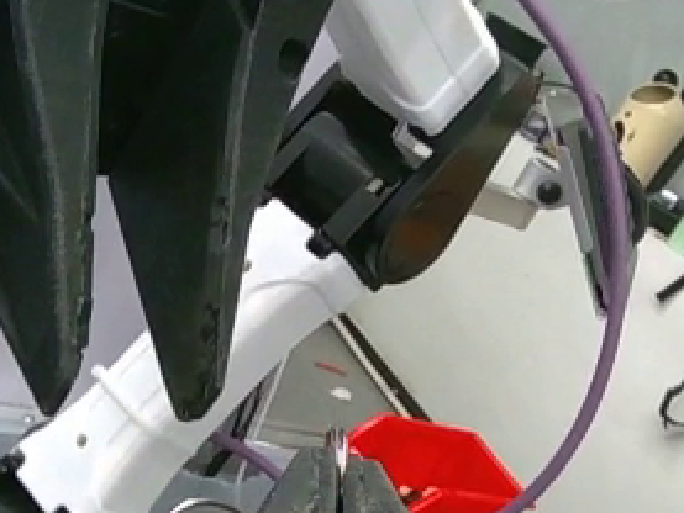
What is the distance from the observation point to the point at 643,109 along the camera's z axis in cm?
292.8

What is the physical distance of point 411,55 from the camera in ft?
1.425

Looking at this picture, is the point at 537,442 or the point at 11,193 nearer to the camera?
the point at 11,193

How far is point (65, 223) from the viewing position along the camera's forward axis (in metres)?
0.188

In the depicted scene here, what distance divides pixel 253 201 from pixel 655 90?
2916mm

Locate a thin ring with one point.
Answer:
[339, 462]

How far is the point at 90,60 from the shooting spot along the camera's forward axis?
7.51 inches

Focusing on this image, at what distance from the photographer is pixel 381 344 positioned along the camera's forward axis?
3221 mm

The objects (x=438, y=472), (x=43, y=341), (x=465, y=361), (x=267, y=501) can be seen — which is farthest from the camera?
(x=465, y=361)

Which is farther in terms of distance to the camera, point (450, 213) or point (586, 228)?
point (586, 228)

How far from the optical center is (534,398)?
2730 mm

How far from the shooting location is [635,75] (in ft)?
9.869

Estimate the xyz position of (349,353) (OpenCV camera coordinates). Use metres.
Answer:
(0.026, 0.330, 3.231)

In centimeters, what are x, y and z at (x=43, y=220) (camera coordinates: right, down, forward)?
(-5.8, -0.7, 19.1)

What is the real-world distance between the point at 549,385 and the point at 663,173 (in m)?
0.718

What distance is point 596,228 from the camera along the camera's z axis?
74.8 centimetres

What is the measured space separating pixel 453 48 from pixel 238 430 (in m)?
0.509

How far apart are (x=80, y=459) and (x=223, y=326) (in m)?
0.297
